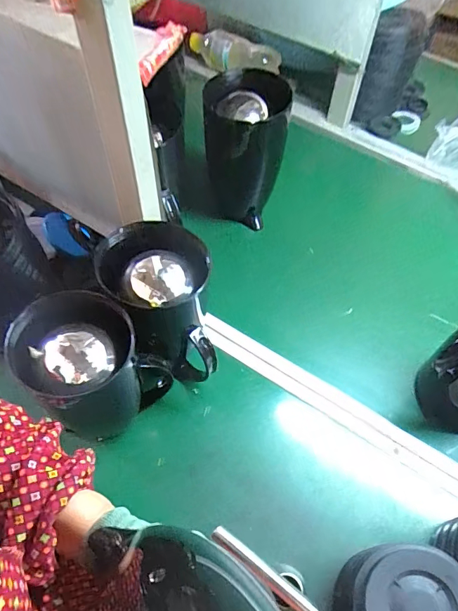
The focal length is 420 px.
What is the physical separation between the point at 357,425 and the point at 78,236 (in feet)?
1.754

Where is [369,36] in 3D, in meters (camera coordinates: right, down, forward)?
(0.242, -0.431, 0.909)

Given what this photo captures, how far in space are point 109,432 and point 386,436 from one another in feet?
1.275

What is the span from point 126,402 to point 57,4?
377 millimetres

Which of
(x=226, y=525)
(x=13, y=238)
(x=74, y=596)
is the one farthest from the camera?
(x=13, y=238)

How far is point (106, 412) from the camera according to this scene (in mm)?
530

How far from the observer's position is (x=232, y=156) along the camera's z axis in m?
0.778

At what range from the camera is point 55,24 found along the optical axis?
1.563 feet

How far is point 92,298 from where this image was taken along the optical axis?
474mm

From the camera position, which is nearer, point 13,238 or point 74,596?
point 74,596

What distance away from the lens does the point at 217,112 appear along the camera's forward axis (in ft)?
2.317

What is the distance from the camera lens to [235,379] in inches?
24.47

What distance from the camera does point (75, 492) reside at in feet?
1.112

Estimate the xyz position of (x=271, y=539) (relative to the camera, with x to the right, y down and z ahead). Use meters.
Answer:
(0.054, 0.302, 0.473)

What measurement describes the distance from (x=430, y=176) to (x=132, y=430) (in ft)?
2.440

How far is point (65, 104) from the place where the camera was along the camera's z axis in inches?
24.46

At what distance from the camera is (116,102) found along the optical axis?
565 mm

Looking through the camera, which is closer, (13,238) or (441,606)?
(441,606)

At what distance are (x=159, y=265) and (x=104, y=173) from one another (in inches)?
10.43

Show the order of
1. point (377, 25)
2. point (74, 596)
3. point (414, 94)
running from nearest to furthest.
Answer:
point (74, 596) < point (377, 25) < point (414, 94)

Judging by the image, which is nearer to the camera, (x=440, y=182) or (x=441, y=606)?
(x=441, y=606)

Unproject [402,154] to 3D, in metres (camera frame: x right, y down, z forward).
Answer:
(0.342, -0.264, 0.967)

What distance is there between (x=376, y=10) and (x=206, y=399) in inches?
28.29
